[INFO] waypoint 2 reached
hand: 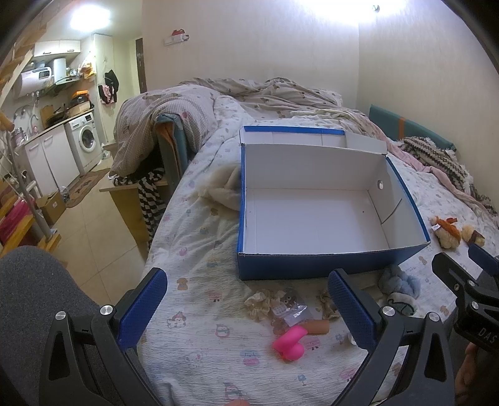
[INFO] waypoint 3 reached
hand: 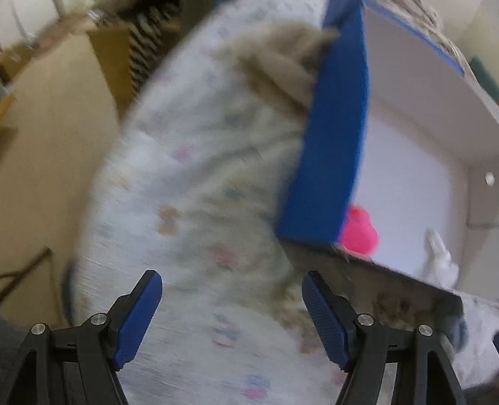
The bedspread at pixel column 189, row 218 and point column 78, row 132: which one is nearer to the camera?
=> bedspread at pixel column 189, row 218
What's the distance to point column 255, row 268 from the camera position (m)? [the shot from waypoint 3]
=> 0.199
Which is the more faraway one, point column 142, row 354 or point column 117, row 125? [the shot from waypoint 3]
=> point column 117, row 125
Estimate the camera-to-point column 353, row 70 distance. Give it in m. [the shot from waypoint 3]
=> 0.145
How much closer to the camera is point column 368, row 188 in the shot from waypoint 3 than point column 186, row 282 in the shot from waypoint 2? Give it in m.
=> 0.068
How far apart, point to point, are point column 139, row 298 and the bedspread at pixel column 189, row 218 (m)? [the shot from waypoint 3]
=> 0.124
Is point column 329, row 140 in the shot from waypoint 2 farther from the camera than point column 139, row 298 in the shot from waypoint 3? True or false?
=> True
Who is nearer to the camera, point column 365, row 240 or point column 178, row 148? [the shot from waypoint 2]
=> point column 365, row 240
